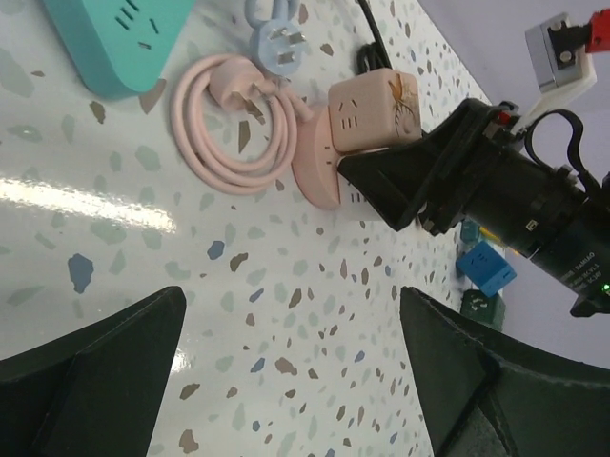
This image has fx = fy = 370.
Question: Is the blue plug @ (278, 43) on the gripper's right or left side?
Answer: left

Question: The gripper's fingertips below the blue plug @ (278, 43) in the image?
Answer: yes

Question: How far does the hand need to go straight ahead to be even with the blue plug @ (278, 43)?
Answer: approximately 19.0 centimeters

